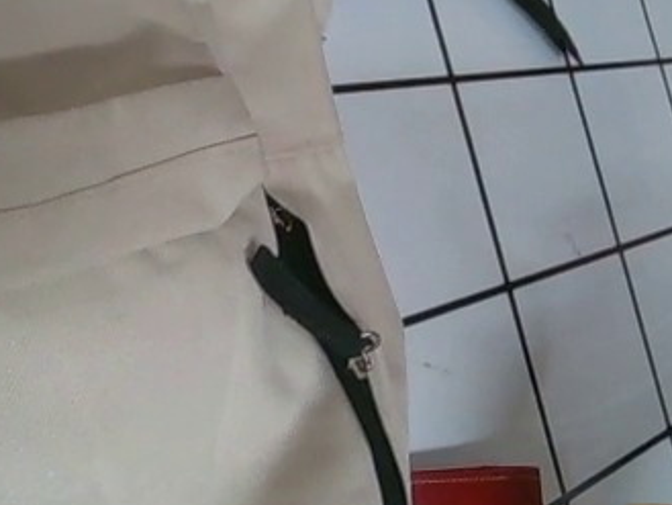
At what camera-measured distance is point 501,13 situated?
1.390 ft

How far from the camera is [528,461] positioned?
373 mm

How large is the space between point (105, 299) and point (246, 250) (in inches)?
2.11

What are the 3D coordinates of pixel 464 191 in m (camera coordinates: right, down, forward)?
(0.058, -0.028, 0.379)

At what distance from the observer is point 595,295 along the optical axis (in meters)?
0.43

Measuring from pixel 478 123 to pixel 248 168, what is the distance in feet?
0.64

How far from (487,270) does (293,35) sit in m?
0.15

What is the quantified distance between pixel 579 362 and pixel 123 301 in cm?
27.5

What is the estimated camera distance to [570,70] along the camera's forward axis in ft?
1.50

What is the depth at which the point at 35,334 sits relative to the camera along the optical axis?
0.18 m

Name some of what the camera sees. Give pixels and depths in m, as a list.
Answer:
- zipper (327, 324): 0.252 m

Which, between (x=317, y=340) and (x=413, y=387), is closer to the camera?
(x=317, y=340)

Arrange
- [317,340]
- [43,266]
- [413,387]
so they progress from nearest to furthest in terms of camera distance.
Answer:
[43,266] < [317,340] < [413,387]

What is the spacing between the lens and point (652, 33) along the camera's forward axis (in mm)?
524

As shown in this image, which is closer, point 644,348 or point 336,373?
point 336,373

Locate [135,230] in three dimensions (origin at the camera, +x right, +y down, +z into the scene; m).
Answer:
(-0.050, -0.006, 0.198)

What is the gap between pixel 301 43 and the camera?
294mm

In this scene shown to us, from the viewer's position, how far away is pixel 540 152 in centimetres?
42.3
